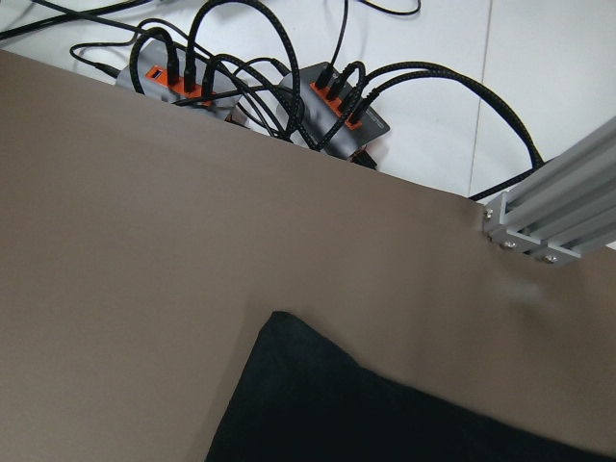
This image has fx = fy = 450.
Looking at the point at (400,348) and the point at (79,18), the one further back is the point at (79,18).
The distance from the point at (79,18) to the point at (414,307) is 39.2 centimeters.
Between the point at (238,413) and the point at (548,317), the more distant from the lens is the point at (548,317).
